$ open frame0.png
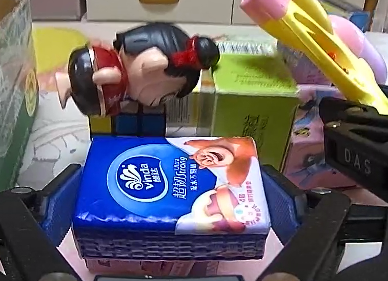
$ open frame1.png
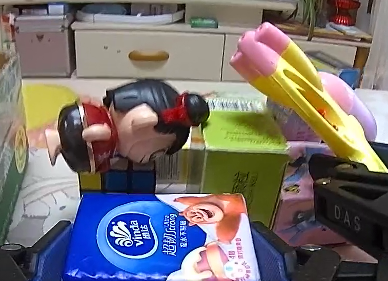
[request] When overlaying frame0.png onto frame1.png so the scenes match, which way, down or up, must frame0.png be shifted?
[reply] down
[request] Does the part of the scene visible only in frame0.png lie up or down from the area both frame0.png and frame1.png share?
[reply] down
